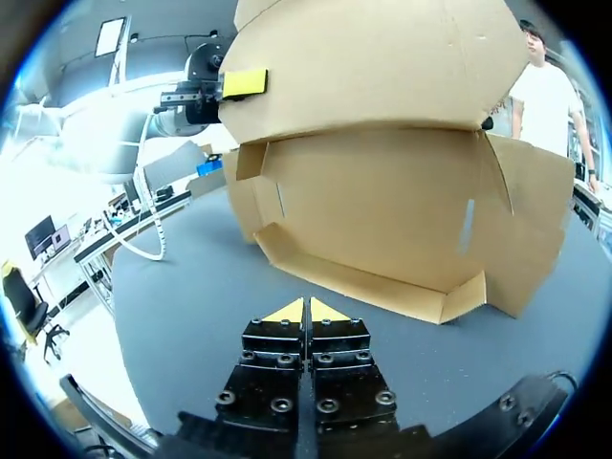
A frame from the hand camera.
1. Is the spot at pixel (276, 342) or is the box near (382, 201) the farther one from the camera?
the box near (382, 201)
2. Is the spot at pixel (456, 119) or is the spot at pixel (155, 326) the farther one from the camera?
the spot at pixel (155, 326)
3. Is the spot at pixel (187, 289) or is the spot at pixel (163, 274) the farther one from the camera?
the spot at pixel (163, 274)
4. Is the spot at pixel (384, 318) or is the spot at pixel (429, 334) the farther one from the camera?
the spot at pixel (384, 318)
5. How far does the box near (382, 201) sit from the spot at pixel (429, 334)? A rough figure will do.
11 centimetres
